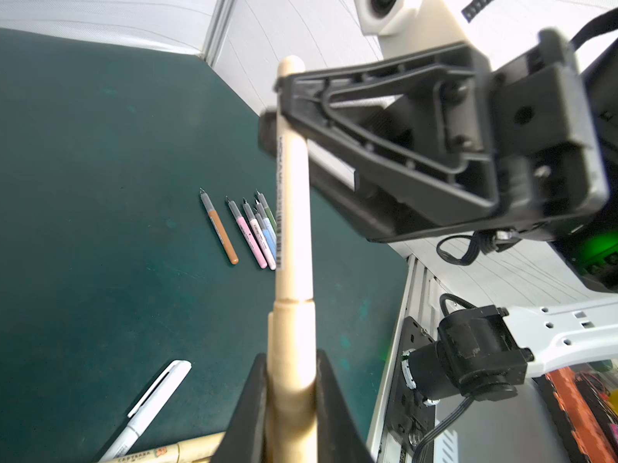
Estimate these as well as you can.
> Based on this photo, what's the distance between point (510, 269) and point (41, 158) in centimeters?
About 81.6 cm
> Based on this photo, what's the distance between point (258, 370) and point (547, 46) in centimeters?
About 14.9 cm
> Based on this photo, what's the distance between point (482, 63) and point (593, 429) in centimeters?
About 72.7 cm
> Please compare point (547, 46) and point (593, 429) and say which is nearer to the camera.
Point (547, 46)
> Say whether point (300, 238) is located less than 15 cm from the camera that shot this.
Yes
> Tell me the distance between the camera and point (258, 370). Give it in centimeters.
About 8.6 cm
